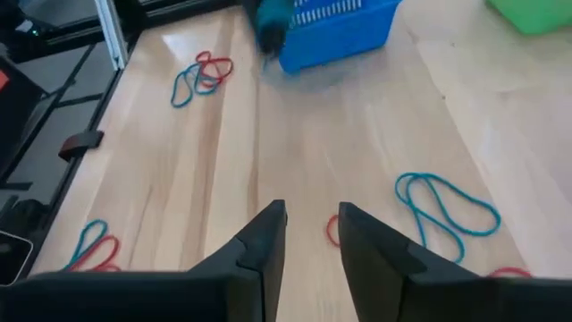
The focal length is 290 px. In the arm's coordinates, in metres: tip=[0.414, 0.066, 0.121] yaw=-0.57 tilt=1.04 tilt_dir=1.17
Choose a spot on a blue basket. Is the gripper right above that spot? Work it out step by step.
Blue basket: pixel (338, 27)
Spot straight below the gripper: (351, 292)
Error right in the image ~ 0.024 m, after correcting for the viewing angle (in raw pixels, the point is left of the landing spot)
Error up in the image ~ 0.249 m
Image right, in the arm's axes = (cos(yaw), sin(yaw)) = (cos(-0.57), sin(-0.57)) = (0.842, -0.540)
Image up, in the arm's axes = (-sin(yaw), cos(yaw)) = (0.540, 0.842)
Move = error right * image right + error up * image up = 0.024 * (0.842, -0.540) + 0.249 * (0.540, 0.842) = (0.155, 0.197) m
Target = tip + move = (0.414, 0.066) + (0.155, 0.197) = (0.569, 0.263) m
Distance to move = sqrt(0.155**2 + 0.197**2) = 0.251 m
Lined up (within 0.02 m)? 0.251 >= 0.02, so no
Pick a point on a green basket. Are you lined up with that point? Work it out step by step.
Green basket: pixel (537, 16)
Spot straight below the gripper: (351, 292)
Error right in the image ~ 0.215 m
Error up in the image ~ 0.236 m
Image right, in the arm's axes = (cos(yaw), sin(yaw)) = (cos(-0.57), sin(-0.57)) = (0.842, -0.540)
Image up, in the arm's axes = (-sin(yaw), cos(yaw)) = (0.540, 0.842)
Move = error right * image right + error up * image up = 0.215 * (0.842, -0.540) + 0.236 * (0.540, 0.842) = (0.308, 0.083) m
Target = tip + move = (0.414, 0.066) + (0.308, 0.083) = (0.722, 0.149) m
Distance to move = sqrt(0.308**2 + 0.083**2) = 0.319 m
Lined up (within 0.02 m)? 0.319 >= 0.02, so no
